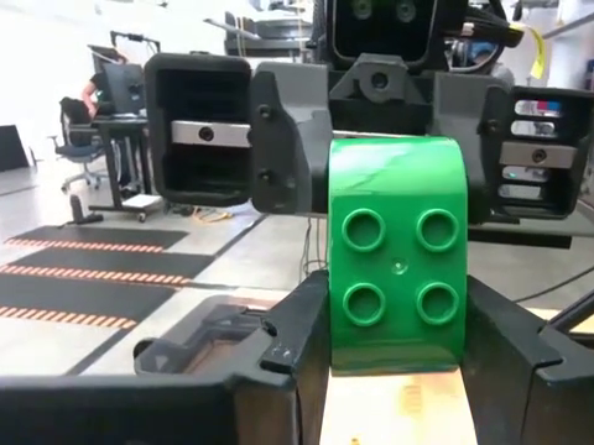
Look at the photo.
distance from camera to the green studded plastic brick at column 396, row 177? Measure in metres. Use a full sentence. Seen from the camera, the green studded plastic brick at column 396, row 177 lies at a depth of 0.092 metres.
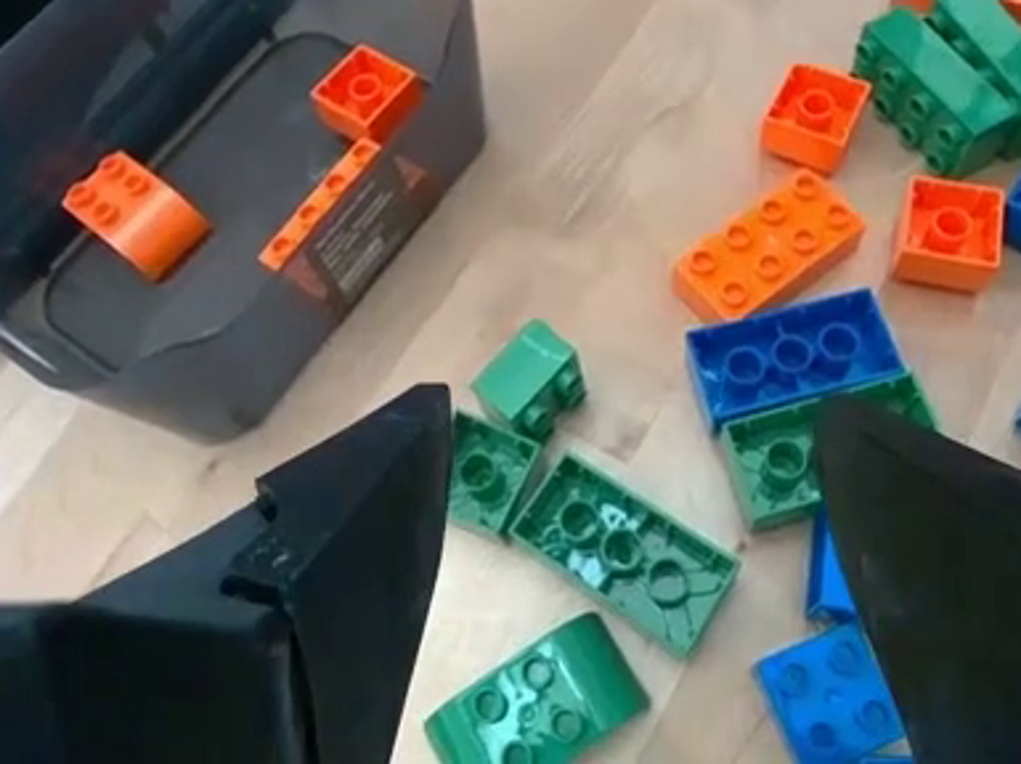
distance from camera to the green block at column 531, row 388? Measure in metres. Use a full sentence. Seen from the camera, the green block at column 531, row 388 lies at a depth of 0.283 metres.
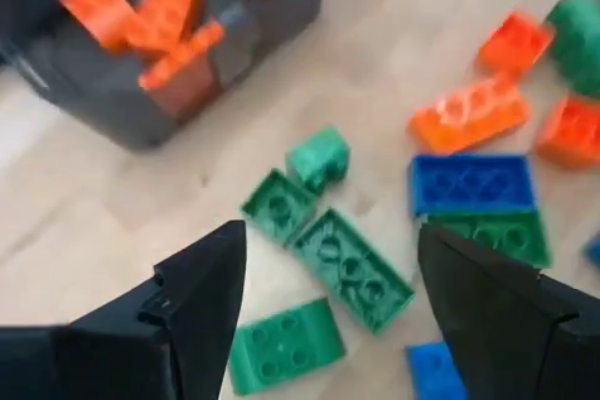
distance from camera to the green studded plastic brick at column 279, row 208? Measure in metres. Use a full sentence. Seen from the camera, the green studded plastic brick at column 279, row 208 lies at a depth of 0.237 metres.
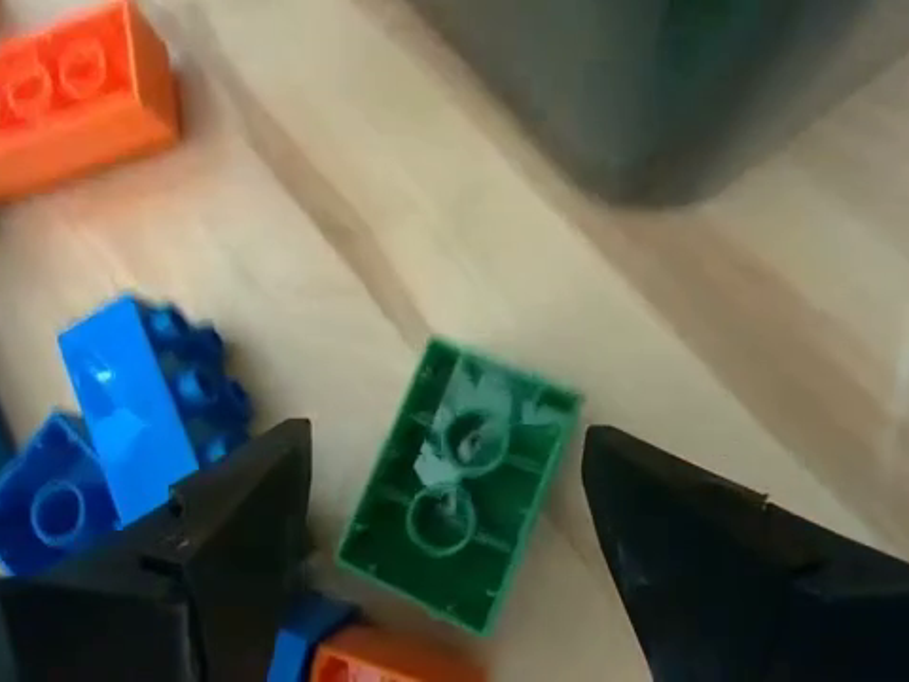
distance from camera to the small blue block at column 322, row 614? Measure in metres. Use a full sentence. Seen from the camera, the small blue block at column 322, row 614 lies at a depth of 0.128 metres.
